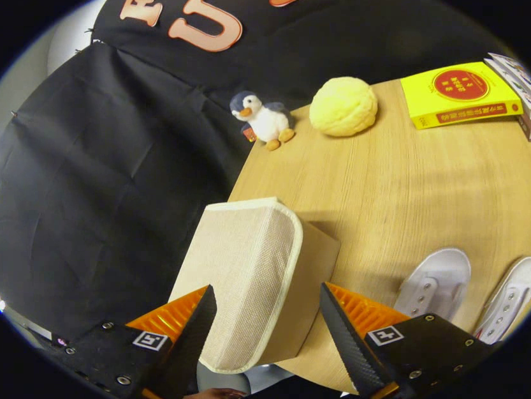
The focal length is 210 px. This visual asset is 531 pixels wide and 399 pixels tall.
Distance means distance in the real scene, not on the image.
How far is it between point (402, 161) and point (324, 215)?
196 millimetres

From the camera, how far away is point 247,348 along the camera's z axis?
0.178 metres

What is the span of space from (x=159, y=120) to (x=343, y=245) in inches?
39.07

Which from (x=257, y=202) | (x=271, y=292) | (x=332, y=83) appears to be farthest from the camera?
(x=332, y=83)

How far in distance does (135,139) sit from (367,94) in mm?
935

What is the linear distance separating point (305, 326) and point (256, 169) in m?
0.566

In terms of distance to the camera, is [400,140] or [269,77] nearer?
[400,140]

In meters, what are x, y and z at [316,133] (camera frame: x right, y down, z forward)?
(0.139, -0.208, 0.534)

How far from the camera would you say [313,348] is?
264mm

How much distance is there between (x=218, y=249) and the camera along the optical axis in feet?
0.902

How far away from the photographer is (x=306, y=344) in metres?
0.274

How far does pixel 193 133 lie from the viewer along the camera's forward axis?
97.4 centimetres

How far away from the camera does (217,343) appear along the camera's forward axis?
0.182m

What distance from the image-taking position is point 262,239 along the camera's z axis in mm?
225

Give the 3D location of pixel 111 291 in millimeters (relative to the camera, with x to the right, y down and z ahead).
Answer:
(-733, 494, 696)

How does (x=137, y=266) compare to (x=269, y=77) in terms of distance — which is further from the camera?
(x=137, y=266)

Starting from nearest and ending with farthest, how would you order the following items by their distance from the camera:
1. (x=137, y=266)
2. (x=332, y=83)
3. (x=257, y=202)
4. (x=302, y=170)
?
(x=257, y=202)
(x=332, y=83)
(x=302, y=170)
(x=137, y=266)

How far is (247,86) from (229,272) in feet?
2.750

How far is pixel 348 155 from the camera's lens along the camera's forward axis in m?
0.420

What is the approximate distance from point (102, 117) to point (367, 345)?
3.763ft

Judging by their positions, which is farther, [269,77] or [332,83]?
[269,77]

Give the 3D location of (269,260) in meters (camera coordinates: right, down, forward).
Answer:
(0.005, 0.076, 0.218)

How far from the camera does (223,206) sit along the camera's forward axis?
0.327 metres
